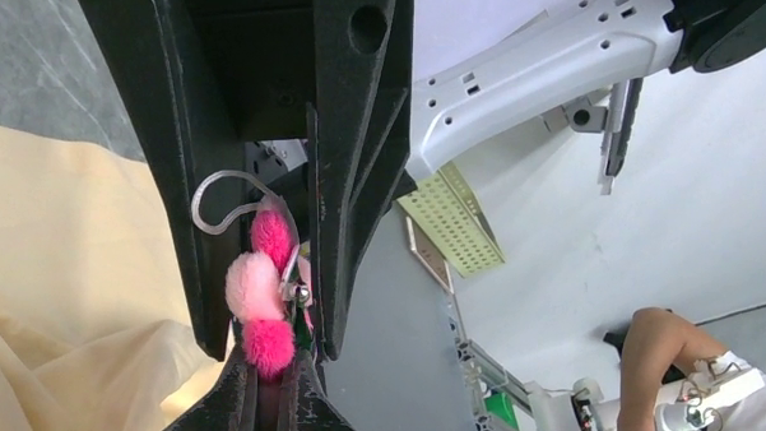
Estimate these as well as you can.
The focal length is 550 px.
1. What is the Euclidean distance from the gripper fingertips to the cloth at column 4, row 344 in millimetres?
149 mm
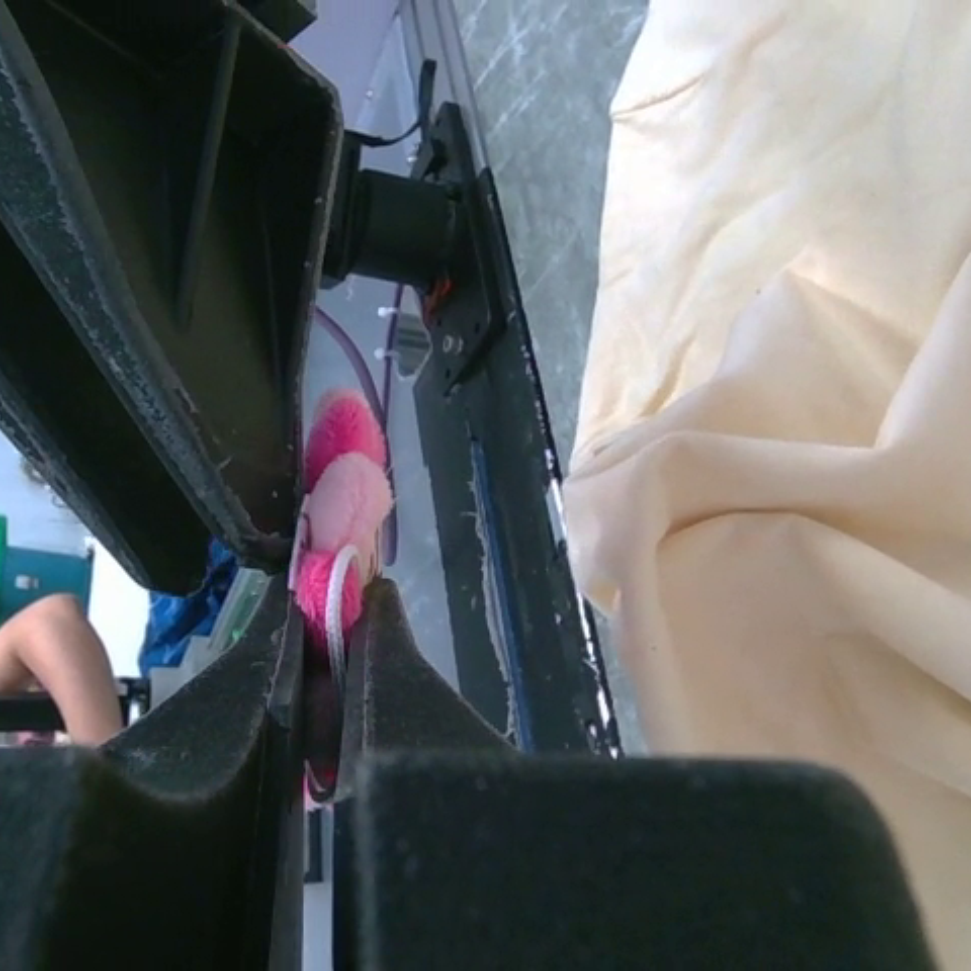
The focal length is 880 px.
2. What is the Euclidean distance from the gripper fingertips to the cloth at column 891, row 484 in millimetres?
117 mm
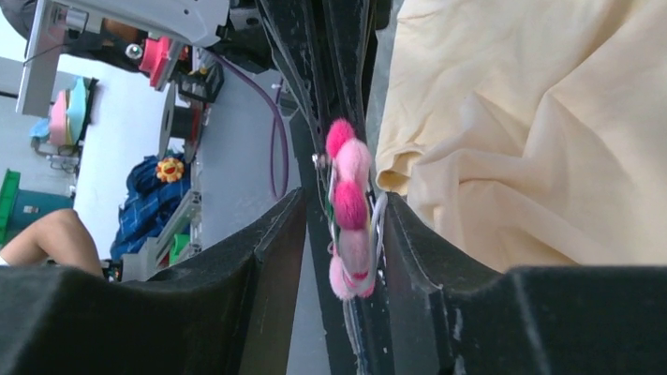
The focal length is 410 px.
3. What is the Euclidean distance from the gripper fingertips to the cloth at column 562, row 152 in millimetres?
176 mm
